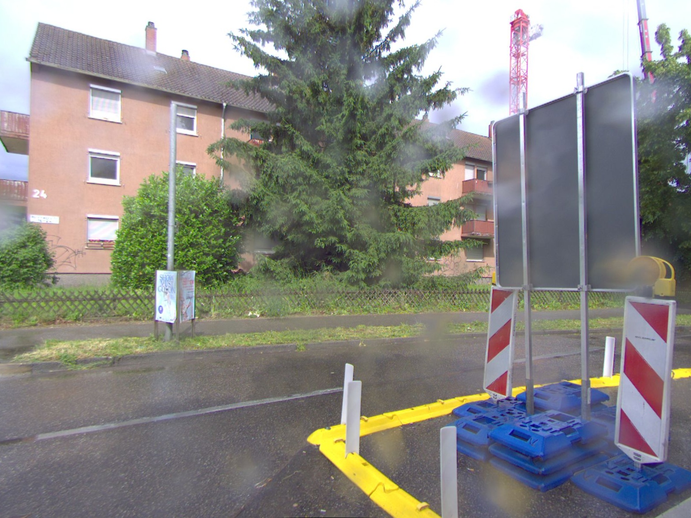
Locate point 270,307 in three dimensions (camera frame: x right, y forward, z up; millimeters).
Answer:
(-1945, 10923, -1206)

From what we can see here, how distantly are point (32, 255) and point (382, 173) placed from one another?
12180 millimetres

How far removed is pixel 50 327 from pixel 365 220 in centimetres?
1102

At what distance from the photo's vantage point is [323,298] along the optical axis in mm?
12247

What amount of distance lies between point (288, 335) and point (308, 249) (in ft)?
28.8

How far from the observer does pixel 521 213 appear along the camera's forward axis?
3823 millimetres

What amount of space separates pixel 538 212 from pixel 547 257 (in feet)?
1.42

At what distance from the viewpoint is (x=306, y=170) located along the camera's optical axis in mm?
14120

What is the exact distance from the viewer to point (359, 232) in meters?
14.3

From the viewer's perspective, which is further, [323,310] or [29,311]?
[323,310]

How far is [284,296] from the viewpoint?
445 inches

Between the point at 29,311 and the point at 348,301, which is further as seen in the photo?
the point at 348,301

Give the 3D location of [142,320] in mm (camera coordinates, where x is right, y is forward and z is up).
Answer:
(-4694, 9658, -1366)

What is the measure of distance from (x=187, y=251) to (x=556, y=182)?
1332 centimetres

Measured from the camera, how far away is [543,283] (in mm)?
4096

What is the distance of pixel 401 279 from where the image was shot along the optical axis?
14.2m

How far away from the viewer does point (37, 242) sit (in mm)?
14739

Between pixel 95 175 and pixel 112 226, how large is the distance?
524cm

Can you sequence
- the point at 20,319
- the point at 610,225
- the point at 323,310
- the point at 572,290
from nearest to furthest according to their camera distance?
the point at 610,225, the point at 572,290, the point at 20,319, the point at 323,310

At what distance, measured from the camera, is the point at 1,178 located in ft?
57.8

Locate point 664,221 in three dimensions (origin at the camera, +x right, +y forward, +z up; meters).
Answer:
(18.65, 25.65, 2.11)

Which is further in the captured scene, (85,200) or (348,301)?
(85,200)

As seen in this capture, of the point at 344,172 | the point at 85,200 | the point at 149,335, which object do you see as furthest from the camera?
the point at 85,200
